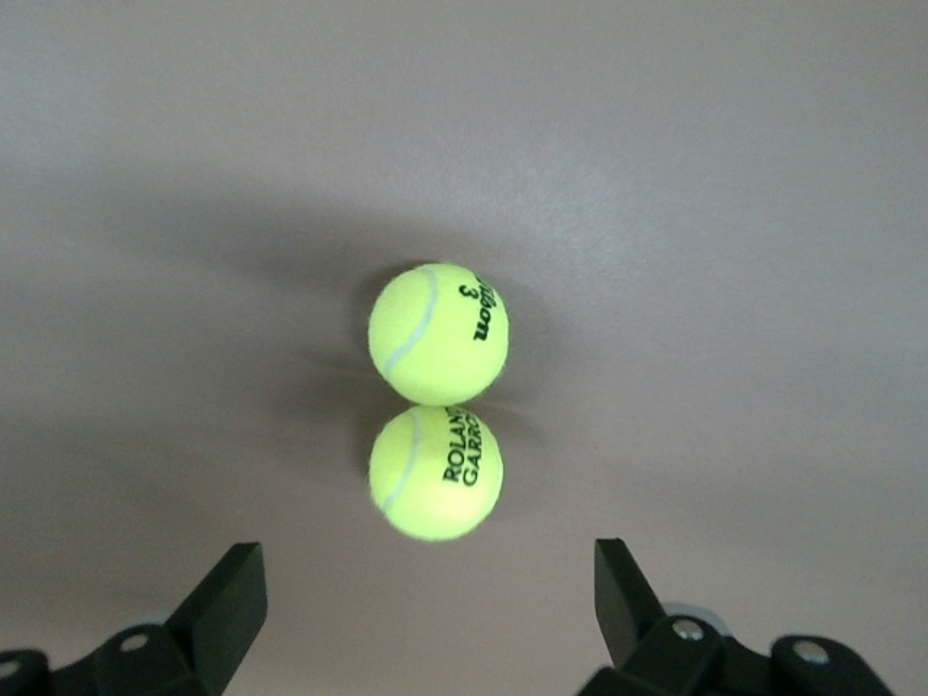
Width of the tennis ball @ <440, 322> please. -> 6.4 cm
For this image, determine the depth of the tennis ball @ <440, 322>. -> 24.4 cm
